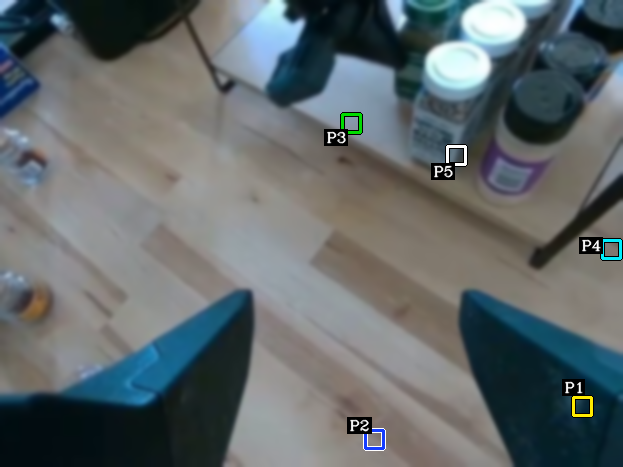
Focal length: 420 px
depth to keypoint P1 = 6.3 cm
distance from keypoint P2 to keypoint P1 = 31.1 cm
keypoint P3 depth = 41.3 cm
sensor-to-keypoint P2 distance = 34.0 cm
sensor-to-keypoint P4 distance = 37.3 cm
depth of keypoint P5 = 34.5 cm
